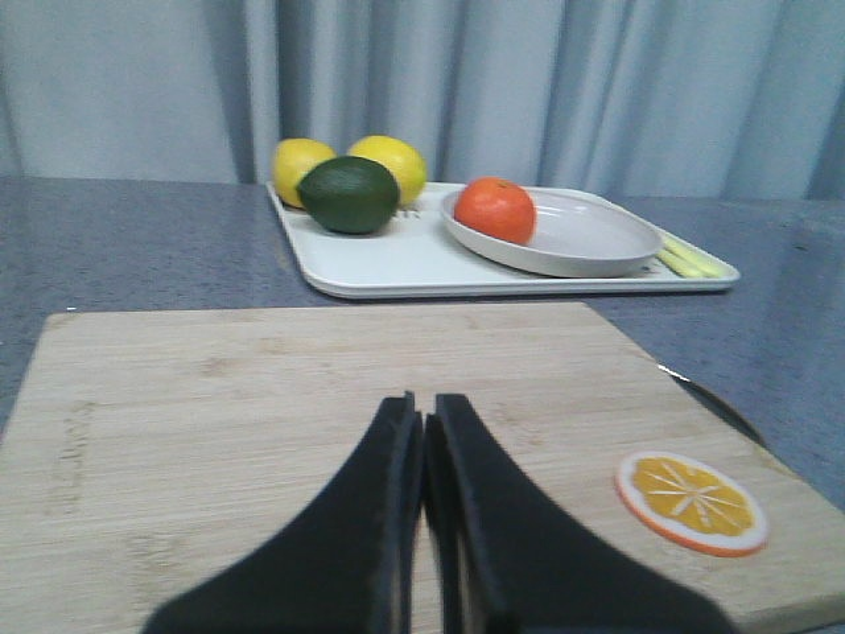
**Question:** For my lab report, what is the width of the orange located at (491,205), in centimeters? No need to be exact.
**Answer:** I'd put it at 7 centimeters.

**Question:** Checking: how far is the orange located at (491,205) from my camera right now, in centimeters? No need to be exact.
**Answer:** The orange located at (491,205) sits about 53 centimeters away.

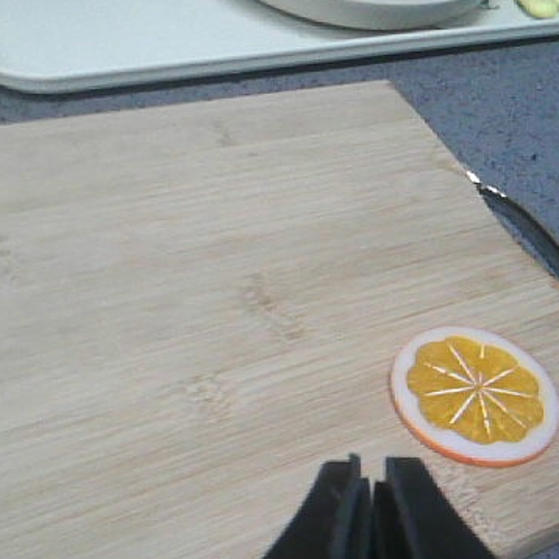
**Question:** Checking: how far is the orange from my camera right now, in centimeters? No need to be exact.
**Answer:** The orange sits about 26 centimeters away.

